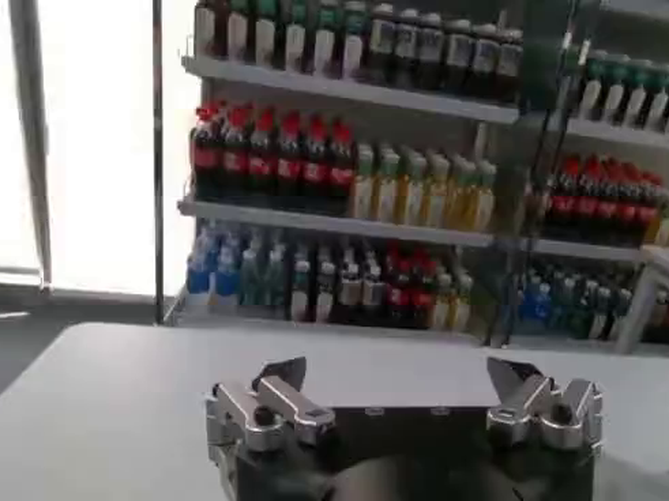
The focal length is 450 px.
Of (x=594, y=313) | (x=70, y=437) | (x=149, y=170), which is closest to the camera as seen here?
(x=70, y=437)

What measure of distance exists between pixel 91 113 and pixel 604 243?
1.873 meters

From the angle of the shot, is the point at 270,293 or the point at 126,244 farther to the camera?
the point at 126,244

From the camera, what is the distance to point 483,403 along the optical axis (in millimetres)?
454

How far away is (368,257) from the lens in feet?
4.625

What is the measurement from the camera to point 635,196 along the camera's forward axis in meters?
1.305

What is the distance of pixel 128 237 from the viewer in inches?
76.42

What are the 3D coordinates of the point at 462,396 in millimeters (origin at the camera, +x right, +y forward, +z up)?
(136, 463, -155)

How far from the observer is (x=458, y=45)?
116.9 cm

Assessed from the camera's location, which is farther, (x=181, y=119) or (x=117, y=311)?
(x=117, y=311)

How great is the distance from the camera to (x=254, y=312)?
1338 mm

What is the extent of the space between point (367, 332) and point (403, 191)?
433mm

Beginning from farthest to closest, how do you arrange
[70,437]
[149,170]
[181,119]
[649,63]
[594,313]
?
[149,170] → [181,119] → [594,313] → [649,63] → [70,437]

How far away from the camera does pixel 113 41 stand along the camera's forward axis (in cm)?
169.1

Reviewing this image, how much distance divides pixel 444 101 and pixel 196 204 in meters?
0.712

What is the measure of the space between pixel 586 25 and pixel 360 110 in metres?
0.716

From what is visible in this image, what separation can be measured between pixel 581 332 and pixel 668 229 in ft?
1.409

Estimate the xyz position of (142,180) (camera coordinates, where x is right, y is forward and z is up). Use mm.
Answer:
(-761, 1860, 279)

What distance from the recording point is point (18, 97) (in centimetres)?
171.2

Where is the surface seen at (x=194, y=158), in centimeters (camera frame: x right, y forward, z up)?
(-36.5, 121.7, 24.1)

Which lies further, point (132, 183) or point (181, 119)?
point (132, 183)

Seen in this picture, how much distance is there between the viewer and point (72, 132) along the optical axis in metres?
1.794

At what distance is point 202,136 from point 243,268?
368 millimetres
